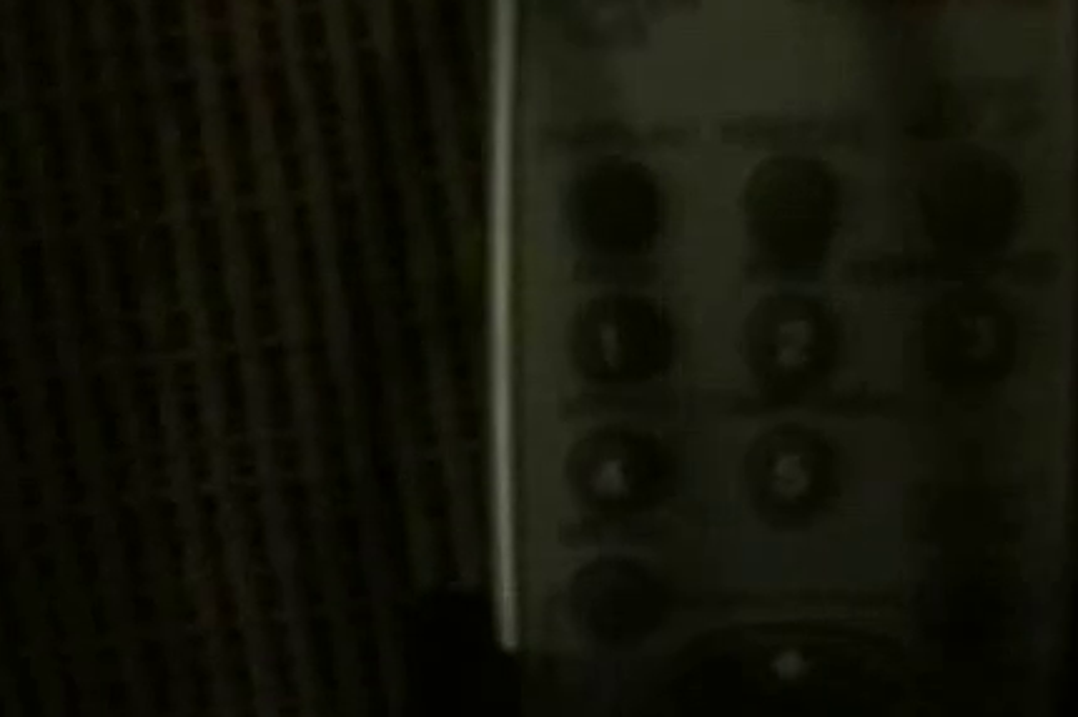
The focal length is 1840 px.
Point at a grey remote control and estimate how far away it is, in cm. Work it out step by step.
Position in the image: (783, 96)
Edges: (496, 421), (1070, 429)
Span in the image = √((1070 - 496)² + (429 - 421)²) = 574 px
Actual span ≈ 4.8 cm
Distance from the camera = focal length × actual span / span in the image = 1840 × 4.8 / 574 = 15.4 cm
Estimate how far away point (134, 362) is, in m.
0.201
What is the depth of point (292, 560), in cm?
20.3
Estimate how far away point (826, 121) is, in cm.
15.1
